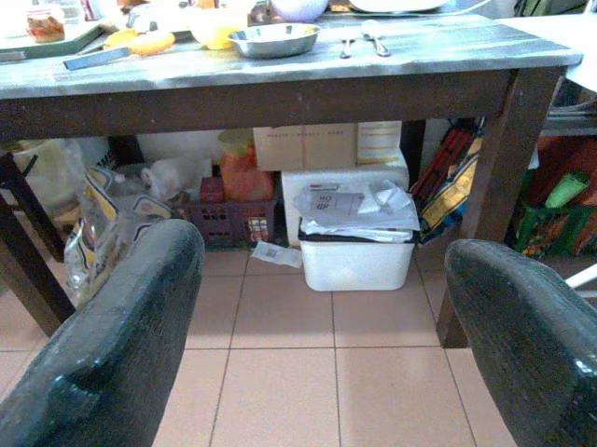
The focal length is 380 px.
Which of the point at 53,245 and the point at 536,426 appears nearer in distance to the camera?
the point at 536,426

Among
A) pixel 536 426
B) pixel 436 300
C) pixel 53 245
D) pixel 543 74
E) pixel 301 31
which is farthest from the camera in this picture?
pixel 53 245

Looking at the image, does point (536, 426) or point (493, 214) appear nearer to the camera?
point (536, 426)

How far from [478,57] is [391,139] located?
0.61 metres

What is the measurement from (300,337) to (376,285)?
0.888 ft

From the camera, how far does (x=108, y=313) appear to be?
0.06 m

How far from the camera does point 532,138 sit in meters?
0.61

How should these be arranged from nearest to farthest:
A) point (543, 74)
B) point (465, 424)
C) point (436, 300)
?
point (543, 74) < point (465, 424) < point (436, 300)

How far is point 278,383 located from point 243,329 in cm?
19.3

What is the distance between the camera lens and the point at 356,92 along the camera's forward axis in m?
0.58

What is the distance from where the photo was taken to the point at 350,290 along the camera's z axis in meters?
1.14

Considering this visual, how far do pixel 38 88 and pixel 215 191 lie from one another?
2.252 ft

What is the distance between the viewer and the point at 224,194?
123.2 cm

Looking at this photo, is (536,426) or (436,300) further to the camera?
(436,300)

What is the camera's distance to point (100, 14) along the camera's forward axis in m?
1.05

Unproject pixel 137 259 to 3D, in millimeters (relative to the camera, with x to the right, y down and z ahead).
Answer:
(-34, 8, 77)

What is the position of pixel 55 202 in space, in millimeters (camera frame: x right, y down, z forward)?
(-825, -60, 1259)

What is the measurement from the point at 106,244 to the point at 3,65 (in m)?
0.54

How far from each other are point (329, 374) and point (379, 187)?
51.7cm

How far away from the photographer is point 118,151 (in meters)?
1.32

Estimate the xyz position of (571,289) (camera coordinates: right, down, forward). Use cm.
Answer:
(5.1, 1.3, 7.2)

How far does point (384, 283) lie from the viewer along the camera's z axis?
3.632 ft

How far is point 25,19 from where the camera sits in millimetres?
720
